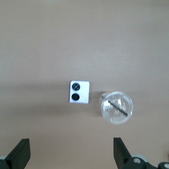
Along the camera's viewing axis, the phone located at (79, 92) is 0.56 metres out.
